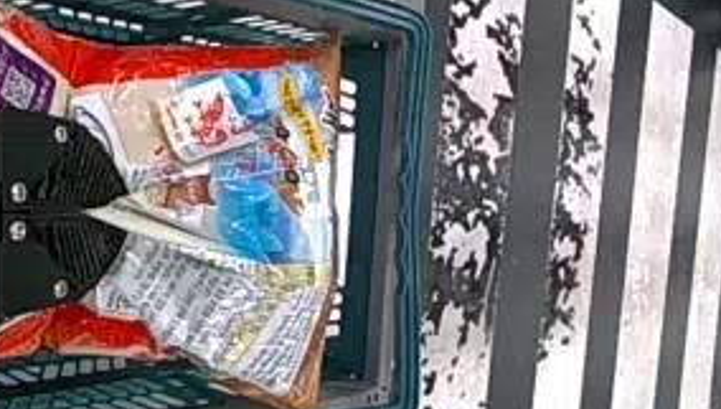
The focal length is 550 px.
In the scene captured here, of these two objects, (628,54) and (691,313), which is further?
(691,313)

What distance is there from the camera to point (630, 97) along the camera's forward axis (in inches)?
104.29

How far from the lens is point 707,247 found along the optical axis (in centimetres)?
352.1

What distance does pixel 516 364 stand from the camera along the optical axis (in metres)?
2.13

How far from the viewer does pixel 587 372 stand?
8.337ft

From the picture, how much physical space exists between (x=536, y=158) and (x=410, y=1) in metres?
0.83

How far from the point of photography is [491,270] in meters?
1.97

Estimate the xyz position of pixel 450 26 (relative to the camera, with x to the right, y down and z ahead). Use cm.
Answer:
(27.0, -54.6, 173.3)

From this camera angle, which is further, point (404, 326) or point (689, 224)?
point (689, 224)

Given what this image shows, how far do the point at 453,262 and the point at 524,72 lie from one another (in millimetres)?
745

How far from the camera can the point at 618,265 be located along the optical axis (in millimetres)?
2679

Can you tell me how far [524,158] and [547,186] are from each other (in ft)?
0.65

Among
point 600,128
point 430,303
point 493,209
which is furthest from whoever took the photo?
point 600,128

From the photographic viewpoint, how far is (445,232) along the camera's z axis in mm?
1781

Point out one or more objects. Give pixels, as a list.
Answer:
- purple label [16, 72]

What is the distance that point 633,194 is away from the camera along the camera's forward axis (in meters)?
2.74

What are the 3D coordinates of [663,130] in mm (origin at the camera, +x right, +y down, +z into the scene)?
(1507, -369, 2934)

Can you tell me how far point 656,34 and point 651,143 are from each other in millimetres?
518
